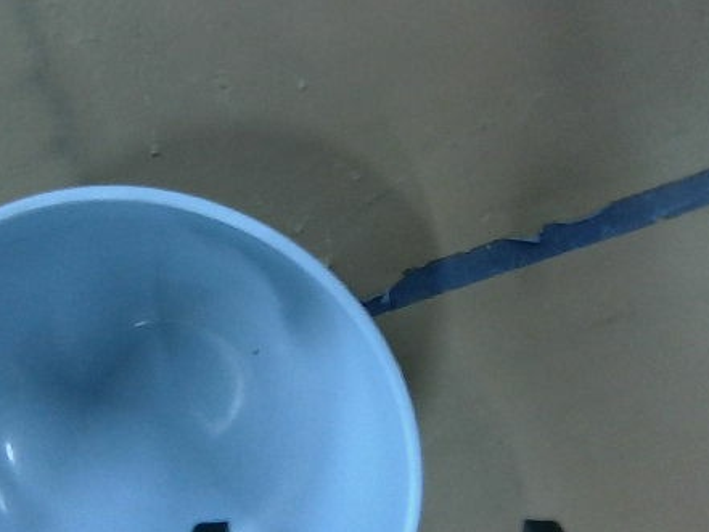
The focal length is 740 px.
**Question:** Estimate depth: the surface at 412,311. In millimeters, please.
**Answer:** 222 millimeters.

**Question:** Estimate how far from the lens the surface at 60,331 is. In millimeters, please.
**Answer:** 196 millimeters.

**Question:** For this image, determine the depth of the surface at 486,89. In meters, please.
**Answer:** 0.215 meters.

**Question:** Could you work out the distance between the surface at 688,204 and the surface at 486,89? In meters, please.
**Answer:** 0.070 meters.

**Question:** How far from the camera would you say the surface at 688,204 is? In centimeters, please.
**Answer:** 22.3 centimeters.

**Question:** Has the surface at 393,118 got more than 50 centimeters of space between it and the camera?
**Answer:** No.

